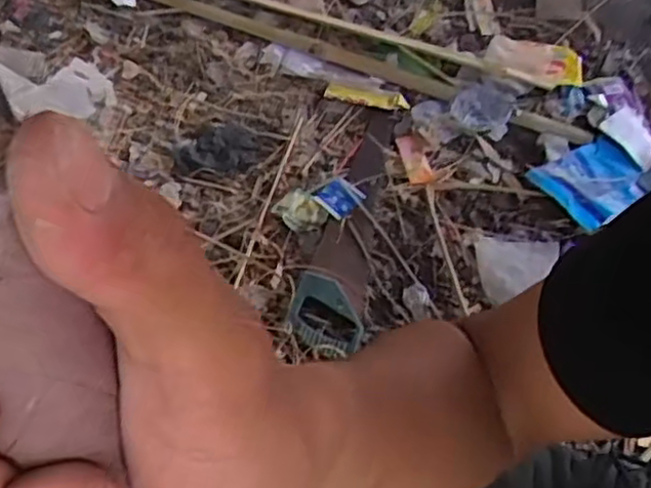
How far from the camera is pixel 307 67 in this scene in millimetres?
1221

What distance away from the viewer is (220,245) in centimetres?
100.0

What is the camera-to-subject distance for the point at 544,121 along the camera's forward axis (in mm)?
1153

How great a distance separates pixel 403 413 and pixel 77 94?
1.015 m

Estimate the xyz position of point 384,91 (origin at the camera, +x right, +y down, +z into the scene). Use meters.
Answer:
(0.094, -0.242, 1.174)

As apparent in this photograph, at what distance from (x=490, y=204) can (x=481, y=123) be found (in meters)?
0.151

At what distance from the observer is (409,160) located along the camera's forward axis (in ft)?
3.582

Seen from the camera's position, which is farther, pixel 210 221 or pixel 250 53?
pixel 250 53

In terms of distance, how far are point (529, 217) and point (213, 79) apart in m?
0.544

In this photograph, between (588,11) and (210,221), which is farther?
(588,11)

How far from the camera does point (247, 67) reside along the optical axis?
1.221 m

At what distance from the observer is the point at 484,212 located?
1.060 m

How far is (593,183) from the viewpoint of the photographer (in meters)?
1.050

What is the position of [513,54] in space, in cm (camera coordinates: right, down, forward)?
(30.5, -30.8, 120.9)

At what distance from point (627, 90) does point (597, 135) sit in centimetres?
12.6

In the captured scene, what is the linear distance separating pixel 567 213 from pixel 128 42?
76.1 centimetres

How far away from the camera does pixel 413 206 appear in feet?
3.467

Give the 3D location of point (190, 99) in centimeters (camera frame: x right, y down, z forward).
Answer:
(-21.4, -22.8, 116.4)

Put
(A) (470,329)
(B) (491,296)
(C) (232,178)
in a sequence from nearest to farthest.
(A) (470,329), (B) (491,296), (C) (232,178)

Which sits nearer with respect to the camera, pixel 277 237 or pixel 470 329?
pixel 470 329

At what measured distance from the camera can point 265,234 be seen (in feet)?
3.356

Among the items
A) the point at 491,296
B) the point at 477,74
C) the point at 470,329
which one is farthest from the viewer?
the point at 477,74

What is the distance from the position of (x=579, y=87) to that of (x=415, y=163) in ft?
1.003
